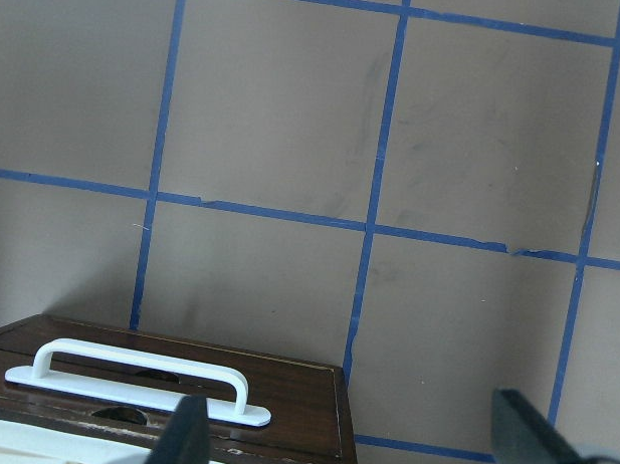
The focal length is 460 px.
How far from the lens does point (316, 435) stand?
36.3cm

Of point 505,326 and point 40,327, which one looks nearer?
point 40,327

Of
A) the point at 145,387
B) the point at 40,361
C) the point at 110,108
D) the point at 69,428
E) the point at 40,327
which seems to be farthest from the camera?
the point at 110,108

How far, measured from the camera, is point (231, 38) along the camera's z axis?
511mm

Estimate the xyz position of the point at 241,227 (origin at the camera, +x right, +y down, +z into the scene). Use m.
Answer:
(-0.076, -0.005, 0.521)

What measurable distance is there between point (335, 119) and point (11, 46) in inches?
14.49

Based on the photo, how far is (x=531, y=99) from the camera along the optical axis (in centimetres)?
50.8

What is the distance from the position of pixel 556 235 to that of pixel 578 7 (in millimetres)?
252

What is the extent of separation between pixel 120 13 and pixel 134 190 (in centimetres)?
19.5

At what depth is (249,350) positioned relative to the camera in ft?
1.731

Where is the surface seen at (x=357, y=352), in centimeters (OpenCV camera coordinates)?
(5.4, 13.6, 52.7)

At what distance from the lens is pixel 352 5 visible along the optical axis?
1.662 feet

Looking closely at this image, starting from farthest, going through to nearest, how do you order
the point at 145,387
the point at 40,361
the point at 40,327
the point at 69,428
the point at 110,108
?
the point at 110,108 > the point at 40,327 > the point at 145,387 > the point at 40,361 > the point at 69,428

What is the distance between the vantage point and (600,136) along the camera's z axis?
0.509 metres

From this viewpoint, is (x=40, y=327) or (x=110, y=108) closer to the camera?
(x=40, y=327)

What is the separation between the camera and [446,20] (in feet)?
1.658

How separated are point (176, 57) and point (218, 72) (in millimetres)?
49

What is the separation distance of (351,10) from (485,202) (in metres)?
0.259

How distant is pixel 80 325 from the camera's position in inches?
20.11

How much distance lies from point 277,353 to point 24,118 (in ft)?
1.267

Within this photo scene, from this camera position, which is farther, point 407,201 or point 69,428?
point 407,201

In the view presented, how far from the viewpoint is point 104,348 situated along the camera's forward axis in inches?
14.51

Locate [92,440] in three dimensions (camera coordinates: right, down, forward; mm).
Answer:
(-145, 139, 311)
